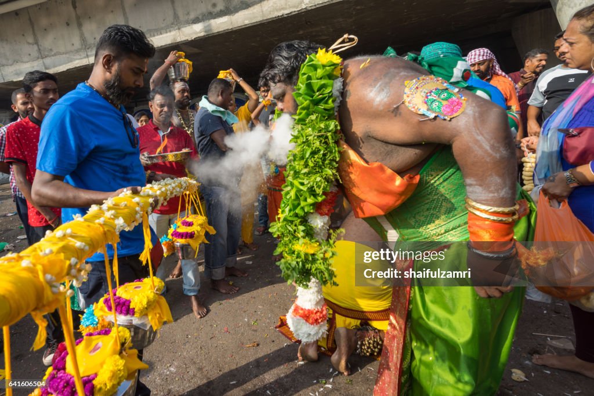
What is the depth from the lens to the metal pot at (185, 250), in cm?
364.3
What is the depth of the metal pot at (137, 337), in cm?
173.8
